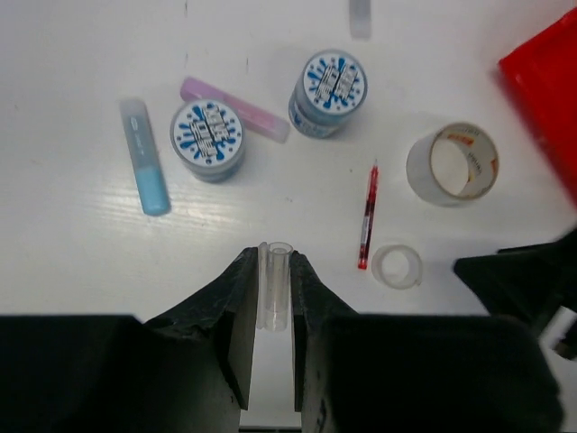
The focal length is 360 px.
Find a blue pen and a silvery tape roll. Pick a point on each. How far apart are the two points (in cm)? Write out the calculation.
Blue pen: pixel (151, 185), depth ≈ 34.4 cm
Silvery tape roll: pixel (478, 148), depth ≈ 39.6 cm
Offset across the image ≈ 35.1 cm
Depth offset = 39.6 - 34.4 = 5.2 cm
Total distance = sqrt(offset across the image^2 + depth offset^2) = sqrt(35.1^2 + 5.2^2) = 35.5 cm
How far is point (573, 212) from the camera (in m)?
0.44
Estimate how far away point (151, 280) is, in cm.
35.5
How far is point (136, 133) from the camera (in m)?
0.35
